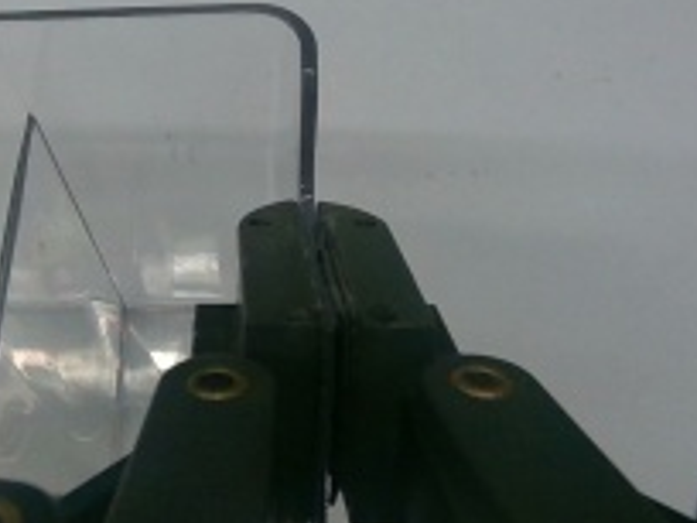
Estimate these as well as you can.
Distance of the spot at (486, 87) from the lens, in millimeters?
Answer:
~218 mm
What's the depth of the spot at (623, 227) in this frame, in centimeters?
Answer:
~20.5 cm
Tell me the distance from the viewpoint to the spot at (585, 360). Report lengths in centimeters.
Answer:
~19.0 cm
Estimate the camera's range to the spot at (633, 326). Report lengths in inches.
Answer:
~7.7 in
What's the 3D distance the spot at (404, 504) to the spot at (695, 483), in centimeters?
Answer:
~12.7 cm
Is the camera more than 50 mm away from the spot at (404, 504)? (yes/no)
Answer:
yes
